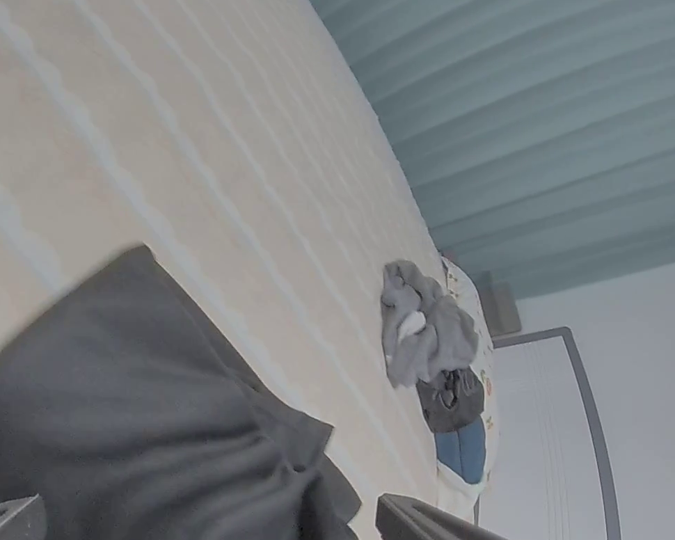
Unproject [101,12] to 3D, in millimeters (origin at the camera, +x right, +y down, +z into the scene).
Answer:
(-158, -209, 209)

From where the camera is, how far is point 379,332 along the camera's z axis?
520 millimetres

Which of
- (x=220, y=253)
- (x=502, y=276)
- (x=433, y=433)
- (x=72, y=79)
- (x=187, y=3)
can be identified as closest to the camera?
(x=72, y=79)

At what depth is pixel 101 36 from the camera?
0.665 ft

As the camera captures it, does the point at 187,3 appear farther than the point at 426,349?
No

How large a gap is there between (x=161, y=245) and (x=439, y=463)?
2.288 ft

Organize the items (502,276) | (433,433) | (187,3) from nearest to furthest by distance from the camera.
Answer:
(187,3) → (433,433) → (502,276)

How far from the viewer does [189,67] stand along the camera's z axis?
29.0 centimetres

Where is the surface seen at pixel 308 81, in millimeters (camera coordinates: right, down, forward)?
(-33, -328, 615)

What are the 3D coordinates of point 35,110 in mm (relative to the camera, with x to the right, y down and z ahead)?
(-150, -94, 141)

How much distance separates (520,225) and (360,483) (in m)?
1.602

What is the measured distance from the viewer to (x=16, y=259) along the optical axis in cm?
11.3

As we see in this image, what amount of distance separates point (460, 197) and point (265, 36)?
1.312 m

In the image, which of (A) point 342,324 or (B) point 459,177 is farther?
(B) point 459,177

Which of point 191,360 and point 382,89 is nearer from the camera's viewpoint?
point 191,360

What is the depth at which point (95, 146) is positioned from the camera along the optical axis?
174mm

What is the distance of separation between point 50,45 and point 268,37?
429 millimetres

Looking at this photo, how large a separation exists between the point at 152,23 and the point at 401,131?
1.396 metres

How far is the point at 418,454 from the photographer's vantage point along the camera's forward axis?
22.79 inches

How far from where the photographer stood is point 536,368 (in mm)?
1396

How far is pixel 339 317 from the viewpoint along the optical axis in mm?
404

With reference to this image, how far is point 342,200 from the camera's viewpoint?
0.544 meters

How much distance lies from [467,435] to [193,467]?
67.6 cm
